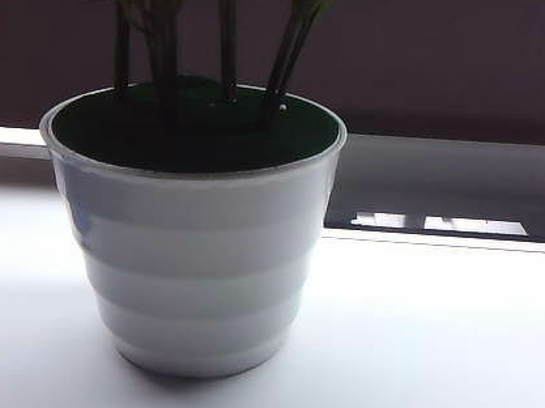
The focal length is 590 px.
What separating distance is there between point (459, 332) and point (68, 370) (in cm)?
24.0

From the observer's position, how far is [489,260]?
463 millimetres

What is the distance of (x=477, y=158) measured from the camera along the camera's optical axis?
0.561 m

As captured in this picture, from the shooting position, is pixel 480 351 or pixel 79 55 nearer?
pixel 480 351

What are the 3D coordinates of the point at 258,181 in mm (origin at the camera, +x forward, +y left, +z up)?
(268, 6, 10)

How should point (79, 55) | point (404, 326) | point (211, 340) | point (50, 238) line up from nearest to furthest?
point (211, 340) < point (404, 326) < point (50, 238) < point (79, 55)

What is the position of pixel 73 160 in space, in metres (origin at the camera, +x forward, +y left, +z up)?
(0.274, 0.090, 0.020)

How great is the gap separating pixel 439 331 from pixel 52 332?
24.4cm

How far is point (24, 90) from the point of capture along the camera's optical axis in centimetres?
62.5

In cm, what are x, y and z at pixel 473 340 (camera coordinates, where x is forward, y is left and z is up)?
(37.0, -12.8, -8.7)

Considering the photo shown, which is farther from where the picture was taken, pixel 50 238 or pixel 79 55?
pixel 79 55

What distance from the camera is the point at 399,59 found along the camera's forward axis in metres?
0.569

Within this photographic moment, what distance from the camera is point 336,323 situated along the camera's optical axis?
15.08 inches

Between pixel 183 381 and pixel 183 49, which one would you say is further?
pixel 183 49

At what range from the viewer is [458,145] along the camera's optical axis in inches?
22.00

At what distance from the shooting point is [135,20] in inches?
11.16

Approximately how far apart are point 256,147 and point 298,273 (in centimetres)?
7.4

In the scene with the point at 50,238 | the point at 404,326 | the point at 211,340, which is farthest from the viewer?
the point at 50,238

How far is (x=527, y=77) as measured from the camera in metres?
0.567

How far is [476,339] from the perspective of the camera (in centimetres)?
37.2

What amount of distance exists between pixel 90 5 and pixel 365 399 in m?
0.454

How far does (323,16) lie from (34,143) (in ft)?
1.087

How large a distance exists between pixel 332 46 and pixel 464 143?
6.08 inches
